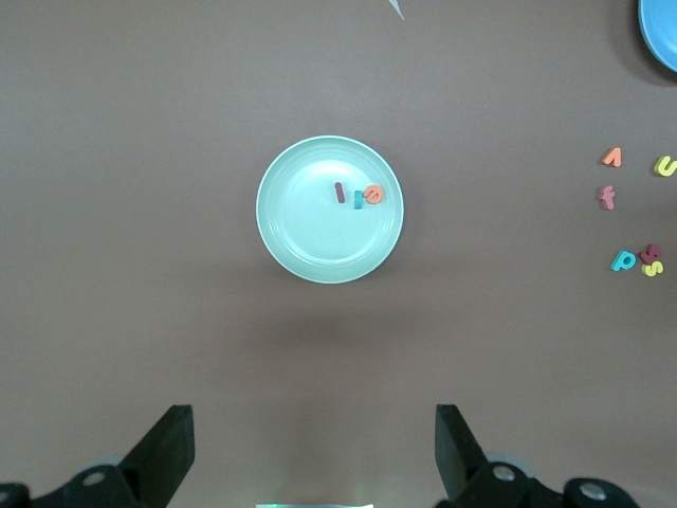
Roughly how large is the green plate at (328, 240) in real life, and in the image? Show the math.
Physical size: about 19.7 cm
Edges: (330, 135), (330, 283)
Size in the image = 283 - 135 = 148 px
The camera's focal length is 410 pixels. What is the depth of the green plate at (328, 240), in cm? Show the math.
Depth = focal length * physical size / size in the image = 410 * 19.7 / 148 = 54.6 cm
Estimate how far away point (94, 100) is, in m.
0.54
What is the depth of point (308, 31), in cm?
52.5
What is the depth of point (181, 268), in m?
0.59
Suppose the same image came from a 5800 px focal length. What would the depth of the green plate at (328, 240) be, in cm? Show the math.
Depth = focal length * physical size / size in the image = 5800 * 19.7 / 148 = 772.0 cm
